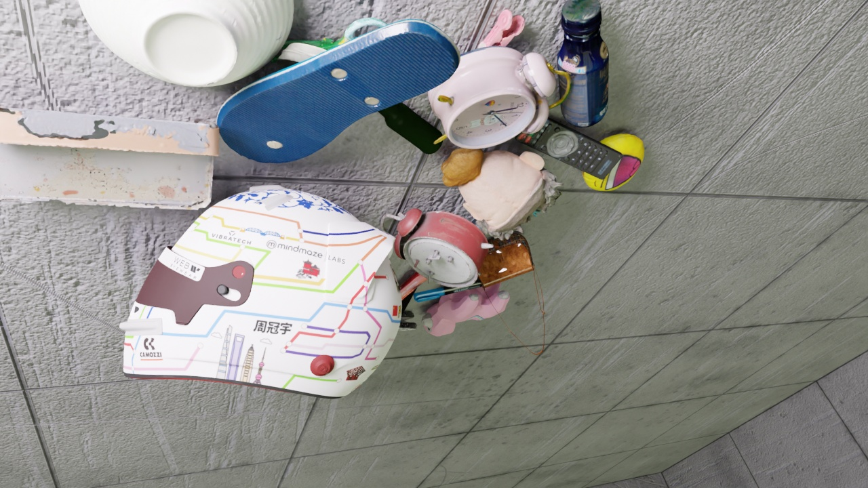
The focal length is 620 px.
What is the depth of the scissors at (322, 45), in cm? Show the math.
Opposite edges: (276, 57), (385, 22)
True span parallel to the image plane ≈ 11.3 cm
Span in the image = √((385 − 276)² + (57 − 22)²) = 114 px
Distance from the camera = focal length × true span / span in the image = 620 × 11.3 / 114 = 61.5 cm
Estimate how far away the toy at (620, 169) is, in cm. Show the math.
Opposite edges: (631, 134), (598, 191)
True span parallel to the image plane ≈ 9.2 cm
Span in the image = √((631 − 598)² + (191 − 134)²) = 66 px
Distance from the camera = focal length × true span / span in the image = 620 × 9.2 / 66 = 86.4 cm
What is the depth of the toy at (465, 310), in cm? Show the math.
Opposite edges: (423, 326), (507, 292)
True span parallel to the image plane ≈ 15.7 cm
Span in the image = √((507 − 423)² + (326 − 292)²) = 91 px
Distance from the camera = focal length × true span / span in the image = 620 × 15.7 / 91 = 107.0 cm
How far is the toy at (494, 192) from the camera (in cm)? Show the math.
Opposite edges: (444, 183), (561, 184)
True span parallel to the image plane ≈ 15.2 cm
Span in the image = √((561 − 444)² + (184 − 183)²) = 117 px
Distance from the camera = focal length × true span / span in the image = 620 × 15.2 / 117 = 80.5 cm
